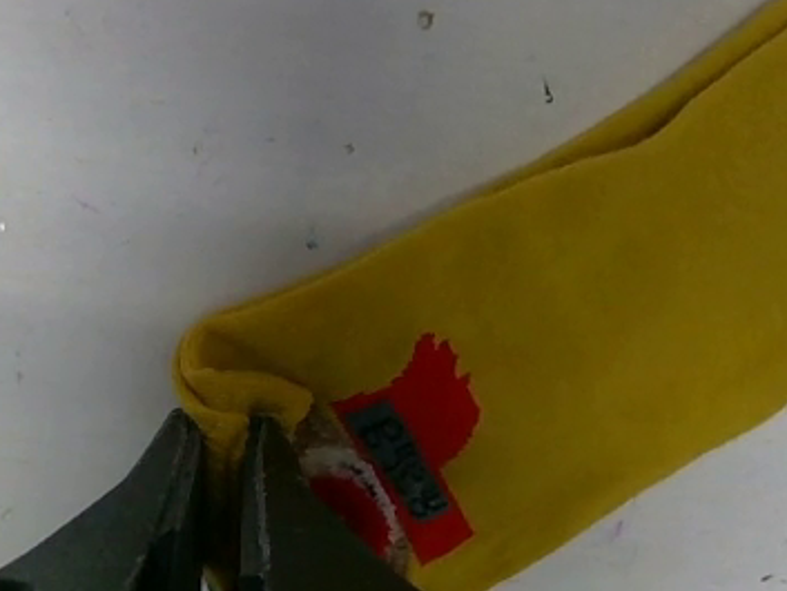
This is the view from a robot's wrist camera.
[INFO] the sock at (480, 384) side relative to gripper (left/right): right
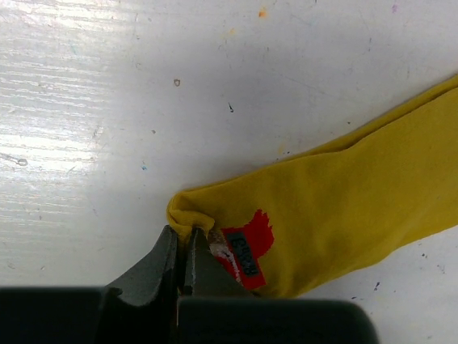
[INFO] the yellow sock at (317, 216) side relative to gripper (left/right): right
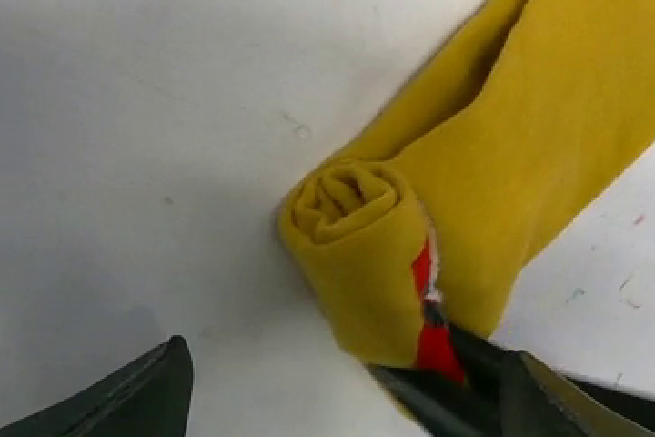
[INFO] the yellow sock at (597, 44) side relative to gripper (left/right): right
